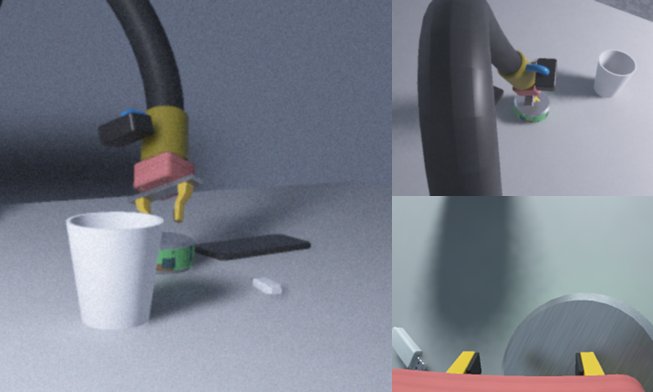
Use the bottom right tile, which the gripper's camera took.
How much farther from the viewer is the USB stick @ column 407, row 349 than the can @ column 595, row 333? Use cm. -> around 9.1 centimetres
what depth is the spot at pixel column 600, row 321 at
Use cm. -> around 11.1 centimetres
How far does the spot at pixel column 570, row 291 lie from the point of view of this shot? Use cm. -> around 15.7 centimetres
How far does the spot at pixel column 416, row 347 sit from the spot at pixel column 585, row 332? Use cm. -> around 15.1 centimetres
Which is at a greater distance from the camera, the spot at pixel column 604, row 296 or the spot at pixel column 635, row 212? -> the spot at pixel column 635, row 212
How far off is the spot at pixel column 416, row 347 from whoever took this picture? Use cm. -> around 20.6 centimetres
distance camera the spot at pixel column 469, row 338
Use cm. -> around 18.6 centimetres
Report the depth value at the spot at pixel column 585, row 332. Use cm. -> around 11.3 centimetres
